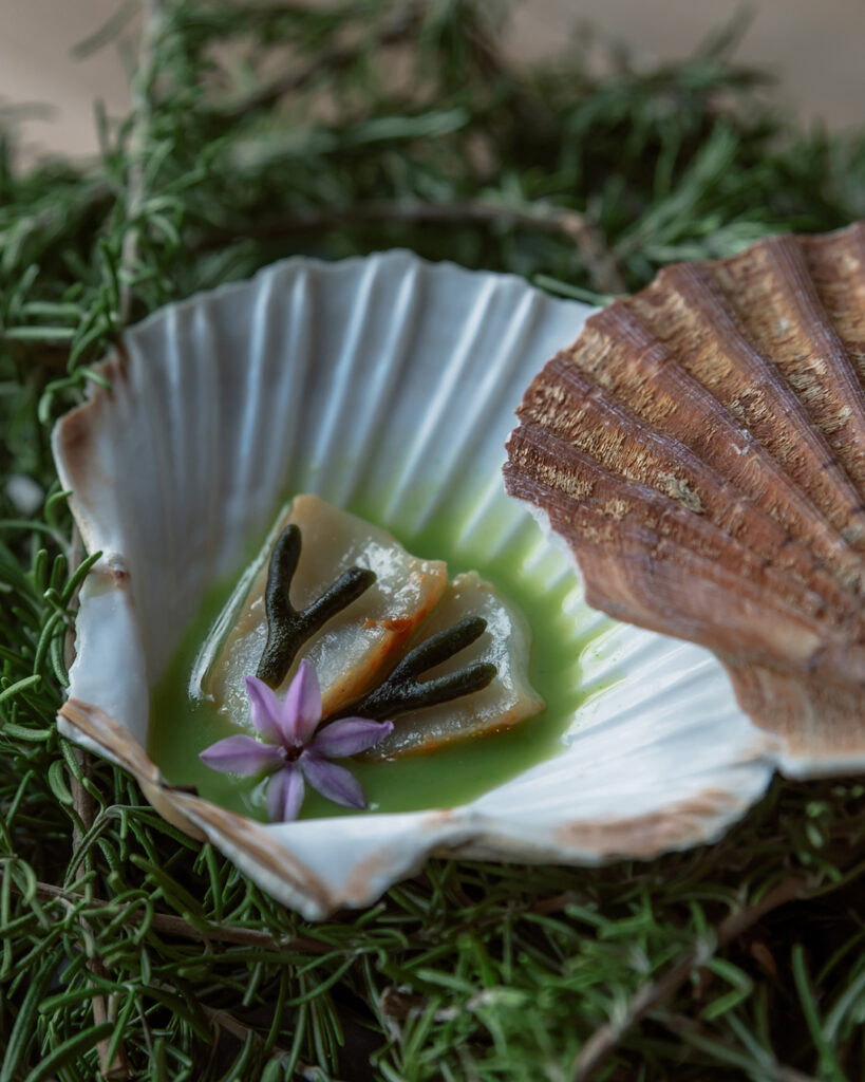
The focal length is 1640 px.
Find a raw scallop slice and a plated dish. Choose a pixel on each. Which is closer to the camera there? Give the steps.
Raw scallop slice: pixel (349, 630), depth ≈ 24.7 cm
Plated dish: pixel (427, 480), depth ≈ 27.8 cm
Compare the depths: 24.7 < 27.8
Closer: raw scallop slice
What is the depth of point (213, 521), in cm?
26.8
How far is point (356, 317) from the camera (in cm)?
28.5
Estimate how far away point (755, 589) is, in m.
0.221
